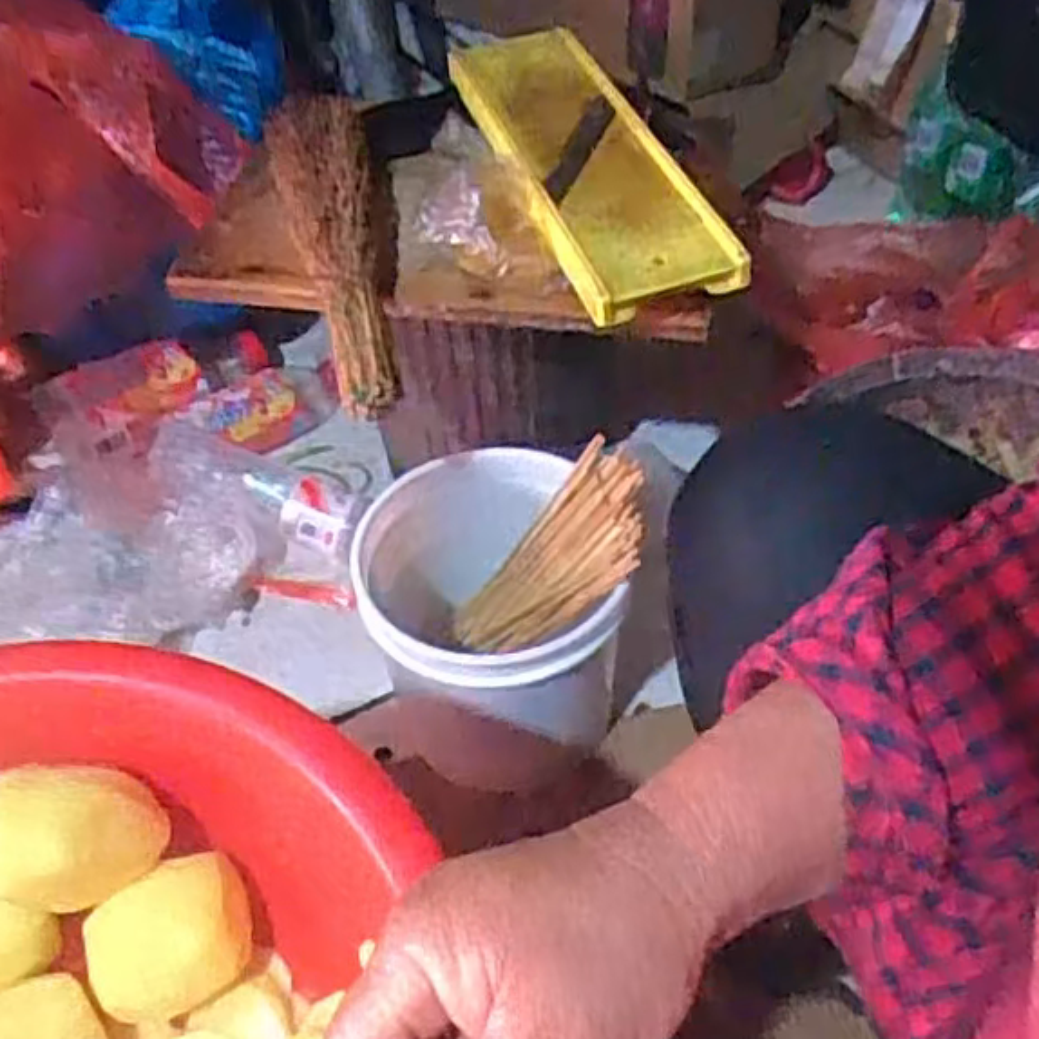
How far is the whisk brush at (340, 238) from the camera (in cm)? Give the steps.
Edges: (293, 97), (391, 404)
Real size parallel to the image plane ≈ 21.3 cm
Size in pixels = sqrt((391 - 293)^2 + (404 - 97)^2) = 322 px
Focal length ≈ 1100 px
Depth = focal length * real size / size in pixels = 1100 * 21.3 / 322 = 72.8 cm
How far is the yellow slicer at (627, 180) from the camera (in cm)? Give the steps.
Edges: (451, 52), (747, 286)
Real size parallel to the image plane ≈ 25.7 cm
Size in pixels = sqrt((747 - 451)^2 + (286 - 52)^2) = 377 px
Depth = focal length * real size / size in pixels = 1100 * 25.7 / 377 = 75.0 cm
